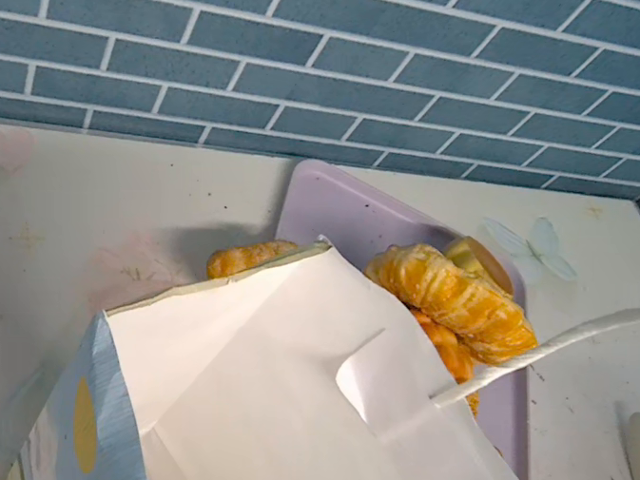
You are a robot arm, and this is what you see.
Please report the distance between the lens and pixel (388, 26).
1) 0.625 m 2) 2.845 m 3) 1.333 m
1)
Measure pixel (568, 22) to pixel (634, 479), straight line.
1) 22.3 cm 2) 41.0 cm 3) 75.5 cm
2)
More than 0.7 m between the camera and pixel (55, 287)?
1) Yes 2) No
2)
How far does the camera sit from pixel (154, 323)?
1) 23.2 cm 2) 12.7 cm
1)
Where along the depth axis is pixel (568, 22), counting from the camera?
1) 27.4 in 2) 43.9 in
1)
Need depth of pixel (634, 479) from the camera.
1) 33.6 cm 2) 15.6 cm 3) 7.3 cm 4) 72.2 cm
4)
